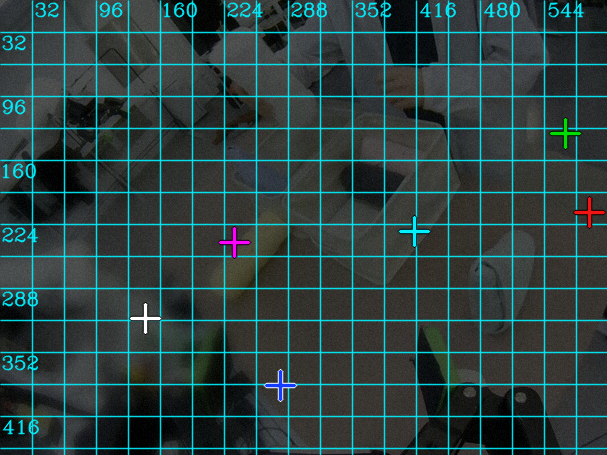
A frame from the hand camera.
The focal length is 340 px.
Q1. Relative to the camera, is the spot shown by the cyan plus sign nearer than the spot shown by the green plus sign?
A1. yes

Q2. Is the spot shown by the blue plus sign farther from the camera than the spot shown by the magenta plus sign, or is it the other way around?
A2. the spot shown by the magenta plus sign

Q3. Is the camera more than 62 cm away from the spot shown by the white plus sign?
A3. yes

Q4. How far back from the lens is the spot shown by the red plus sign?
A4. 127.0 cm

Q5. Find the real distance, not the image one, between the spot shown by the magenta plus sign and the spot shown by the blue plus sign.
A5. 41.5 cm

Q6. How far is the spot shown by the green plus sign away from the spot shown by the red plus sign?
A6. 57.5 cm

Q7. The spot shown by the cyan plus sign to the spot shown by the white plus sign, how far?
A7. 82.1 cm

